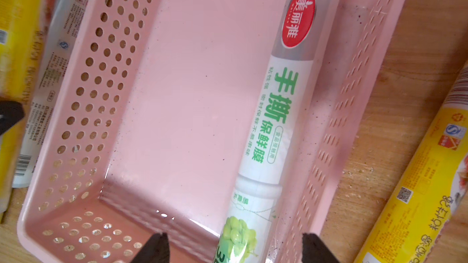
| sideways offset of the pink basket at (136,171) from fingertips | Left: 0.13 m. |
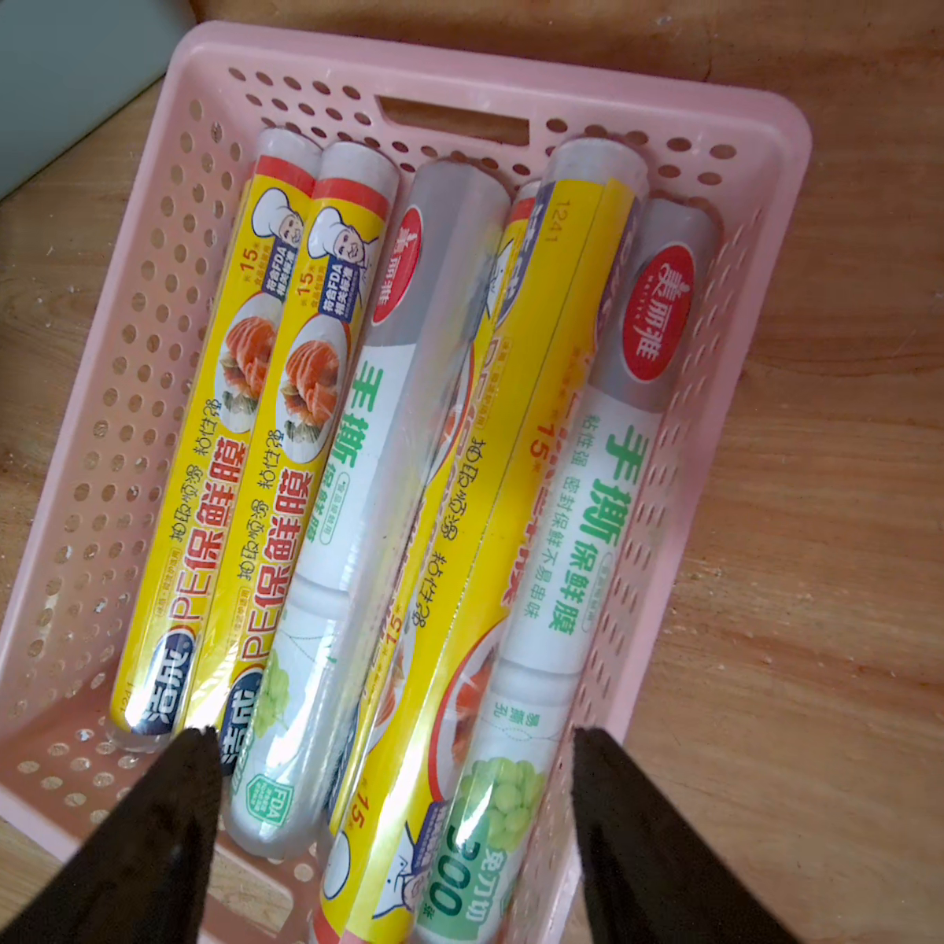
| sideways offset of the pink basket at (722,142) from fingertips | Right: 0.11 m. |
